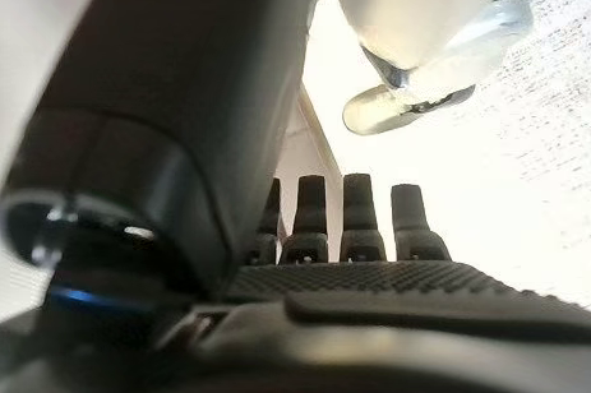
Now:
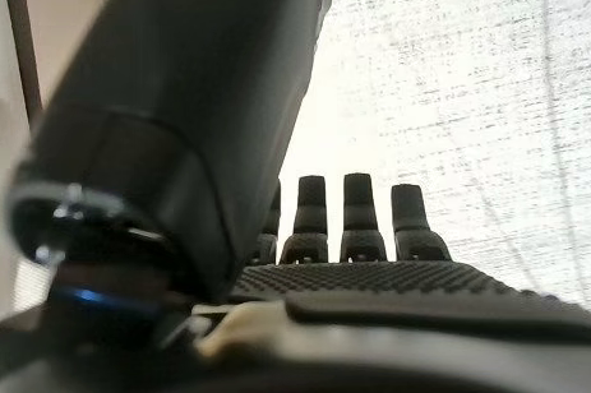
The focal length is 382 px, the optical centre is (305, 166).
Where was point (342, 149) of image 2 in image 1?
[534, 215]
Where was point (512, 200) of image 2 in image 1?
out of view
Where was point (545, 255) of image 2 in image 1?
out of view
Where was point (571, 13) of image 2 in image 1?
out of view
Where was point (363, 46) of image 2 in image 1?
[523, 107]
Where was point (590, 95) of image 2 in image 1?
out of view
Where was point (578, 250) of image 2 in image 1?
out of view
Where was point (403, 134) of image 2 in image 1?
out of view
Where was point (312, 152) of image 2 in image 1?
[500, 226]
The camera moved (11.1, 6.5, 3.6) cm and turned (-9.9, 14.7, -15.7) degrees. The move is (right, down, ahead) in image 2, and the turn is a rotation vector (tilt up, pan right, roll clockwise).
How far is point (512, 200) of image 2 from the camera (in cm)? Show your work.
Same point in image 1: out of view, so can't triangulate
Depth by eye ≈ 67.4 cm
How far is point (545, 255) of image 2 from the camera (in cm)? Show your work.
Same point in image 1: out of view, so can't triangulate
Depth by eye ≈ 70.4 cm
